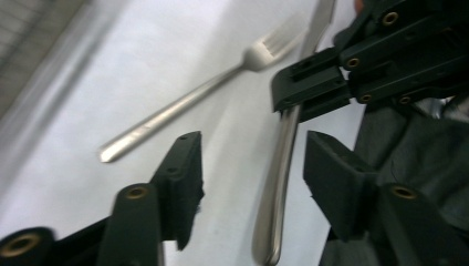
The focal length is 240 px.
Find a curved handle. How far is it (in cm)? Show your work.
Pixel: (127, 141)
Edge pixels: (99, 158), (242, 69)
Size in the image = sqrt((242 - 99)^2 + (158 - 69)^2) = 168 px
True size ≈ 12.8 cm
Depth = focal length * true size / size in the image = 240 * 12.8 / 168 = 18.3 cm
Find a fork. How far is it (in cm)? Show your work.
Pixel: (269, 49)
Edge pixels: (103, 162), (304, 25)
Size in the image = sqrt((304 - 103)^2 + (162 - 25)^2) = 243 px
True size ≈ 20.7 cm
Depth = focal length * true size / size in the image = 240 * 20.7 / 243 = 20.4 cm
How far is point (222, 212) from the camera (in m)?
0.18
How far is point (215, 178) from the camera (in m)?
0.18
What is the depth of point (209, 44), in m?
0.20
